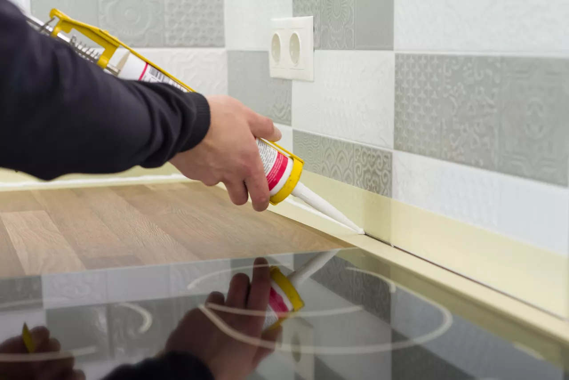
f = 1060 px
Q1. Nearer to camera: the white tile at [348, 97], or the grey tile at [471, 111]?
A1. The grey tile

